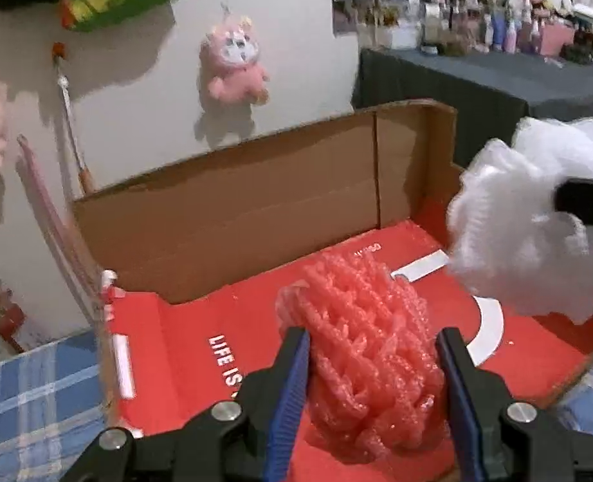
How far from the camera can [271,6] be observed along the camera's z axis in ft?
3.33

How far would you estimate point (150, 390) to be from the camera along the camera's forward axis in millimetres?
268

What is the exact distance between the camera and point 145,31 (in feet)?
3.03

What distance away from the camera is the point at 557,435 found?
58 mm

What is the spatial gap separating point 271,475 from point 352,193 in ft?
1.13

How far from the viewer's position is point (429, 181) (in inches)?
16.45

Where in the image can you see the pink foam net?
(366, 358)

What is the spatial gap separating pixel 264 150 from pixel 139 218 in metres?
0.12

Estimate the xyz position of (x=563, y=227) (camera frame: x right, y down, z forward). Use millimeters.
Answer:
(101, -5, 126)

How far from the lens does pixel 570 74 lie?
2.930 ft

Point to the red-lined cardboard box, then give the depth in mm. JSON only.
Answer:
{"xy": [256, 204], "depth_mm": 357}

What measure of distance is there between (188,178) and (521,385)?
312 mm

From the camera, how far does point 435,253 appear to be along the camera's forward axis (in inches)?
15.41

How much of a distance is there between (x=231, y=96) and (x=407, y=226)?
779 millimetres

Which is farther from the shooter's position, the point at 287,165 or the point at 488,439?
the point at 287,165

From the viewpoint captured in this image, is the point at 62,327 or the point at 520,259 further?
the point at 62,327

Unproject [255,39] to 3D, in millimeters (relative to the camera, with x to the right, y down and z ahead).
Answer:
(-141, -574, 1034)

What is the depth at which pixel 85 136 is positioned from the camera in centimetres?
100.2

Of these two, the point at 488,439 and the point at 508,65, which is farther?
the point at 508,65
